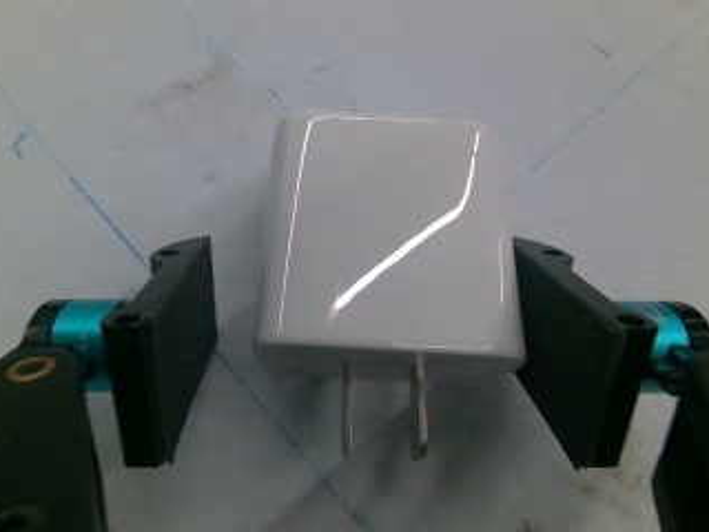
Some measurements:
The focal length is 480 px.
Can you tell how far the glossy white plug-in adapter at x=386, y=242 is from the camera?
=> 0.081 m.
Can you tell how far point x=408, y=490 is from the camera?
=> 0.098 m.
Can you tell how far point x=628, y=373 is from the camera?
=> 0.068 m.
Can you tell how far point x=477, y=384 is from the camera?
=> 0.108 m.
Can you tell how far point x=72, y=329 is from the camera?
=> 0.072 m.
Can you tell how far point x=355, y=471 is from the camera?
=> 0.098 m.
